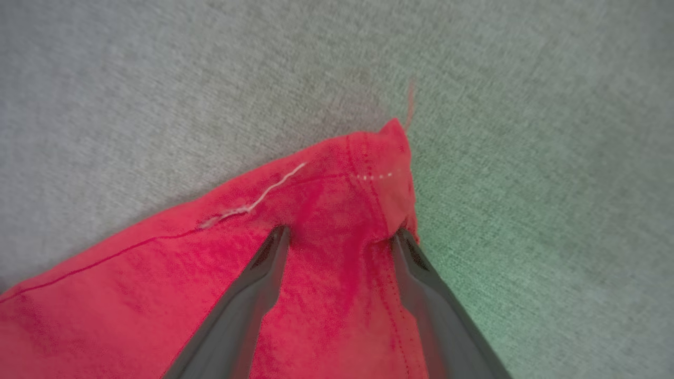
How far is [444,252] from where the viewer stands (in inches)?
4.10

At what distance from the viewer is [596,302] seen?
0.106m

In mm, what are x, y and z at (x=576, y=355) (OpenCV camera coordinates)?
(110, 76, 112)

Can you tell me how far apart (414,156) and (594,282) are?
0.311ft

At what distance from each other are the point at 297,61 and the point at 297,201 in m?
0.051

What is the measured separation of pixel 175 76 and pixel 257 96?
3.3cm

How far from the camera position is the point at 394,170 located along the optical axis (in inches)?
3.79

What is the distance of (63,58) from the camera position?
9.7 cm

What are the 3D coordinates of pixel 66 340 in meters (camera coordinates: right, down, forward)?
(-0.139, 0.078, 0.125)

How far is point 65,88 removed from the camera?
0.328 feet

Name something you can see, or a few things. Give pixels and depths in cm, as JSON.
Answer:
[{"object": "red cloth", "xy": [326, 178], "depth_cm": 9.8}]

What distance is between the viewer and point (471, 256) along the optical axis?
0.104 m

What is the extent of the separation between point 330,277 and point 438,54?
9.5 centimetres

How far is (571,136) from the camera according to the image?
0.094 m

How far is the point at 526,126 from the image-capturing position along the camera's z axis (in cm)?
9.4
